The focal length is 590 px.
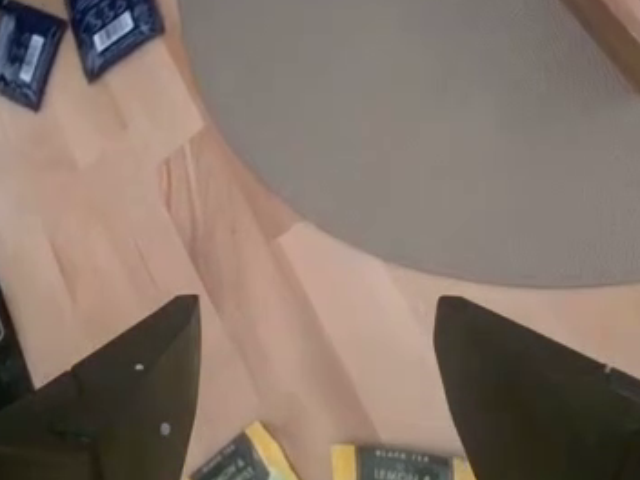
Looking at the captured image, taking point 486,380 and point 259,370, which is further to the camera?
point 259,370

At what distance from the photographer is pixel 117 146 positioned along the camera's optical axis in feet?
1.147

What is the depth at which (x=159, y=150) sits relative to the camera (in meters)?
0.336

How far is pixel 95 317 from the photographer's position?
0.350m

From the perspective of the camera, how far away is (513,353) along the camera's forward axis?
0.275 ft

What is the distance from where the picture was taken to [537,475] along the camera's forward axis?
0.079m

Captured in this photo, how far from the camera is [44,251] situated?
37.2 centimetres

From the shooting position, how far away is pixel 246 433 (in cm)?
30.0

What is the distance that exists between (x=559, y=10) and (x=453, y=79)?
49mm

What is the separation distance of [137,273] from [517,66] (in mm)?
228

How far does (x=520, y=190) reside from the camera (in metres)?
0.252

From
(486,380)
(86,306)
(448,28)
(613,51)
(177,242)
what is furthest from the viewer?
(86,306)

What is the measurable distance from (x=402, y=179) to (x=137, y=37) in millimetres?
186

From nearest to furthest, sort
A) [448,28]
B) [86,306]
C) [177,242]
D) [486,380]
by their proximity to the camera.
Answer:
[486,380] < [448,28] < [177,242] < [86,306]

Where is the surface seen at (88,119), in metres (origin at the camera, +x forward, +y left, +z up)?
(0.361, 0.148, 0.077)

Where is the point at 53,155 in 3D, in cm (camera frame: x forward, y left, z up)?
(37.3, 17.6, 5.6)

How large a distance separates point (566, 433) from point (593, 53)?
0.213 meters

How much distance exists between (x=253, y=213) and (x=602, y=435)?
0.252 meters

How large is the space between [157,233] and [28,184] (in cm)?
12.0

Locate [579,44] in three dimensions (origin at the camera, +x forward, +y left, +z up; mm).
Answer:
(246, -105, 80)

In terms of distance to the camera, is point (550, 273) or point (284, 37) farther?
point (284, 37)

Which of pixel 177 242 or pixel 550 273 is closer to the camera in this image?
pixel 550 273

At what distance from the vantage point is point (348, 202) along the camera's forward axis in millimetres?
284
